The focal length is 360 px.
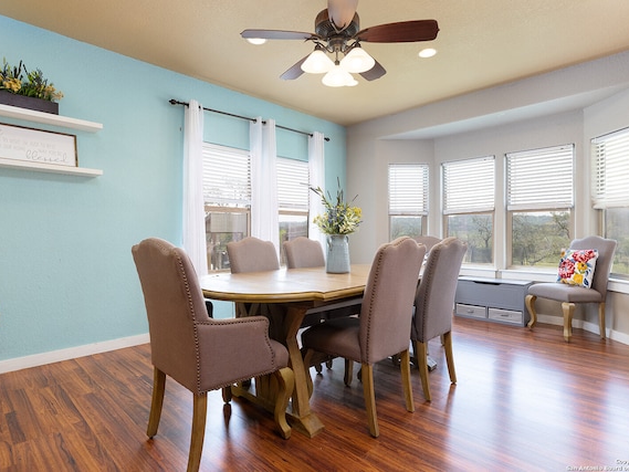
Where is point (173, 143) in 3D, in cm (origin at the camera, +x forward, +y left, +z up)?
(371, 148, 97)

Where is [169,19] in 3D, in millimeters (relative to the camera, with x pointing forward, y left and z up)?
(2746, 1117, 1670)

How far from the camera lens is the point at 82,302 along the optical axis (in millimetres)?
3133

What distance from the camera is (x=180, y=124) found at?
3.77 meters

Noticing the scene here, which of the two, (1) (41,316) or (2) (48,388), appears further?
(1) (41,316)

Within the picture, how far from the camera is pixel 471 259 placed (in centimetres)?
514

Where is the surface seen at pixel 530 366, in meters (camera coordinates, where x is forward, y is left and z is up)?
(2.91, -1.73, -1.05)

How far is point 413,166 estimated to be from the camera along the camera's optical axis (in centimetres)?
546

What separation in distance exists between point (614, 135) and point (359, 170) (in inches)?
118

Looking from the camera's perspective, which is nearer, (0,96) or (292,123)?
(0,96)

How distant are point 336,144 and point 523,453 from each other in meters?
4.63

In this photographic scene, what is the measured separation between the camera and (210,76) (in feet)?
12.5

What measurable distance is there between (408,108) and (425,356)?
3648 mm

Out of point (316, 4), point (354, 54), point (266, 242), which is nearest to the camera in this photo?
point (354, 54)

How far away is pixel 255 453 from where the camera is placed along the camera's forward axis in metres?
1.74

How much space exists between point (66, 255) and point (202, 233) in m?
1.20

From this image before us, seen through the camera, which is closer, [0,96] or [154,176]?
[0,96]

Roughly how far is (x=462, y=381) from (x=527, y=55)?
300cm

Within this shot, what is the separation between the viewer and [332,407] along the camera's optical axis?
222 cm

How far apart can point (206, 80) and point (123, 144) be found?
46.3 inches

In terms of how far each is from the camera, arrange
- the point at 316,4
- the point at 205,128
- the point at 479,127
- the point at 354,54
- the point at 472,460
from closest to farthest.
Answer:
the point at 472,460
the point at 354,54
the point at 316,4
the point at 205,128
the point at 479,127

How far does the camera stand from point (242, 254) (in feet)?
9.69

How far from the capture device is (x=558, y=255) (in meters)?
4.43
